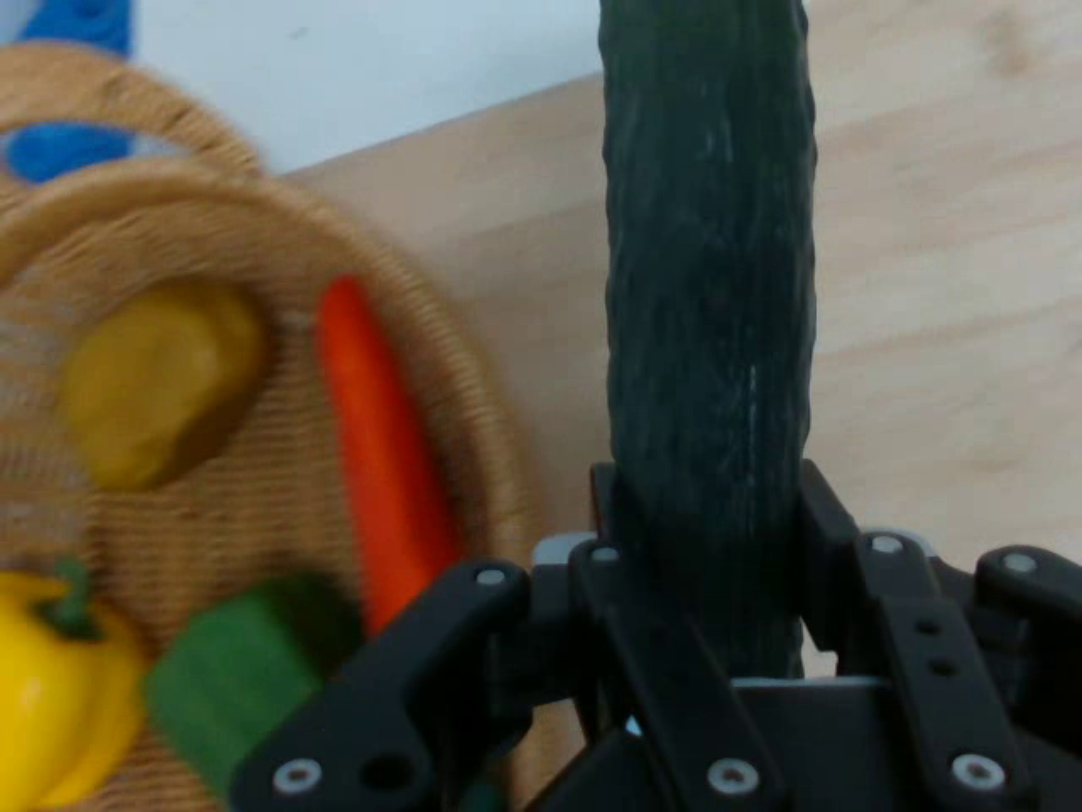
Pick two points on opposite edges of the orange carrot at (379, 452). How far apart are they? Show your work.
Real span ≈ 3.0 cm
Edge pixels: (342, 459), (431, 444)
Apparent span = √((431 − 342)² + (459 − 444)²) = 90 px
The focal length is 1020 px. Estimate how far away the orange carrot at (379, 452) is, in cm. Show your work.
Depth = focal length × real span ÷ apparent span = 1020 × 3.0 ÷ 90 = 34.0 cm
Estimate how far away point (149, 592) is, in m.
0.40
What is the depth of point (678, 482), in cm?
16.7
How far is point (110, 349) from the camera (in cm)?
36.8
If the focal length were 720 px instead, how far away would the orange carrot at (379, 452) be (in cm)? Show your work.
Depth = focal length × real span ÷ apparent span = 720 × 3.0 ÷ 90 = 24.0 cm
